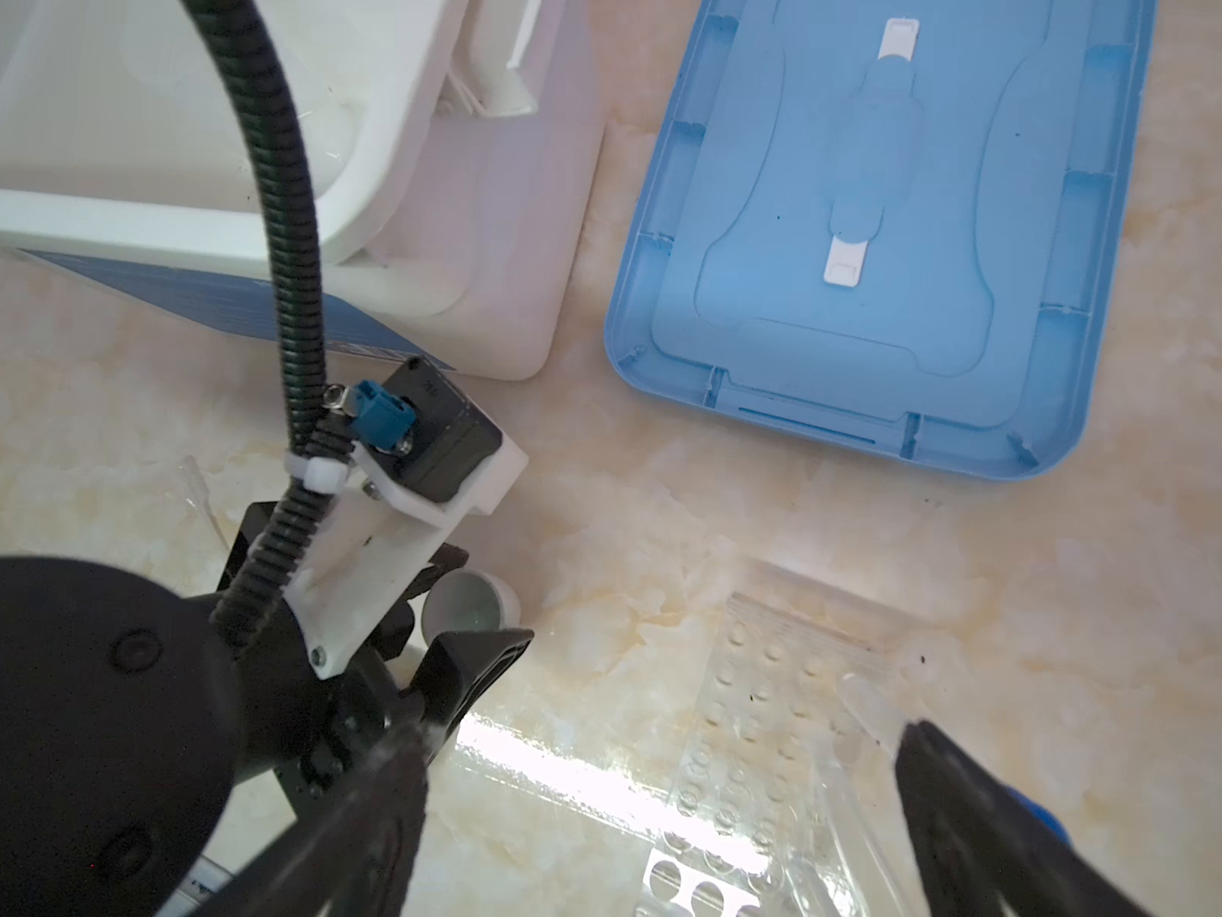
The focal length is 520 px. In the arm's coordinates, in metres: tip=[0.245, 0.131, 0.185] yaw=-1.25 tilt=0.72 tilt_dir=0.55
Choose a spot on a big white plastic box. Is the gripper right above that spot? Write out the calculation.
Big white plastic box: at (56, 68)
Spot straight below the gripper: (723, 645)
Gap right in the image: about -0.322 m
Gap up in the image: about 0.272 m
Image right, in the arm's axes = (cos(yaw), sin(yaw)) = (cos(-1.25), sin(-1.25)) = (0.315, -0.949)
Image up, in the arm's axes = (-sin(yaw), cos(yaw)) = (0.949, 0.315)
Move = gap right * image right + gap up * image up = -0.322 * (0.315, -0.949) + 0.272 * (0.949, 0.315) = (0.157, 0.391) m
New position = tip + move = (0.245, 0.131) + (0.157, 0.391) = (0.402, 0.522) m
Distance to move = sqrt(0.157^2 + 0.391^2) = 0.421 m
Lined up (within 0.02 m)? 0.421 >= 0.02, so no
